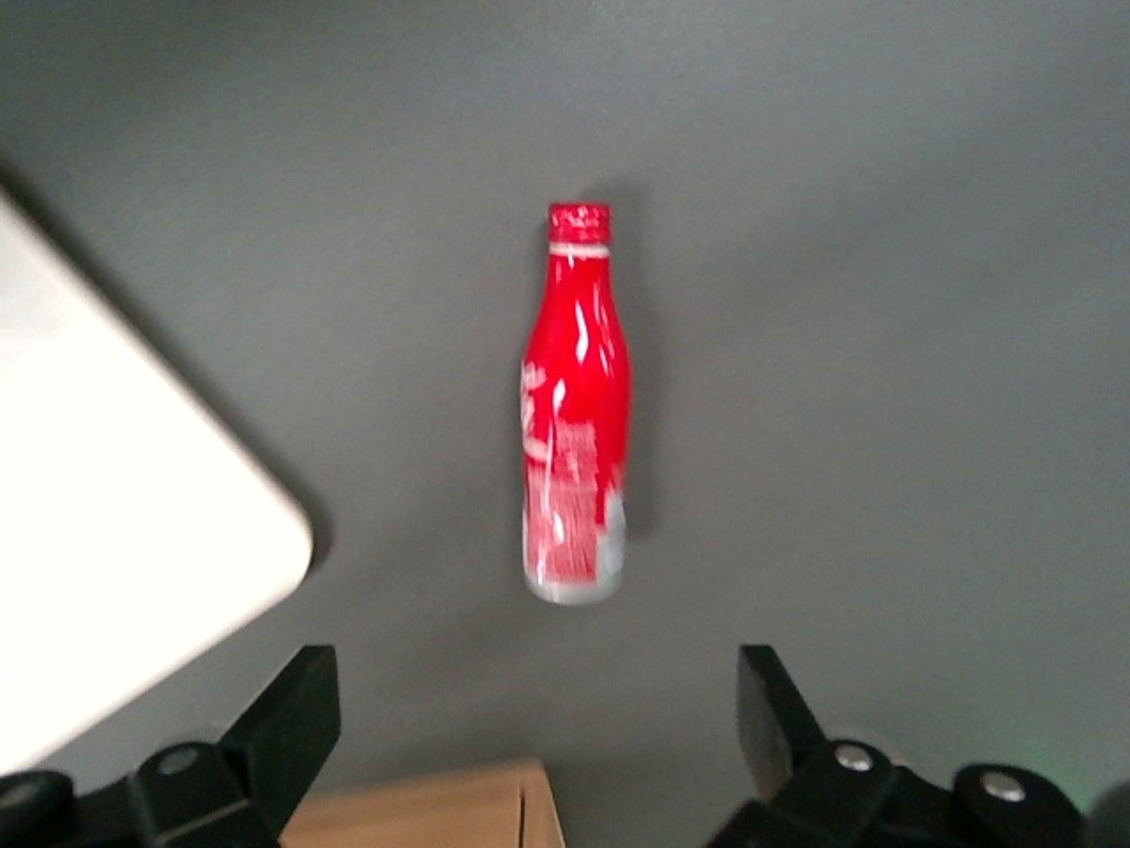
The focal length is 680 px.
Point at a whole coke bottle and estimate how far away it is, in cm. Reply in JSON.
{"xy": [572, 416], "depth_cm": 31.2}
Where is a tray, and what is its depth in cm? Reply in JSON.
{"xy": [106, 529], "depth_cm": 36.0}
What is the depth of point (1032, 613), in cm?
42.4
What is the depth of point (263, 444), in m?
0.35
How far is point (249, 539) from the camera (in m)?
0.37
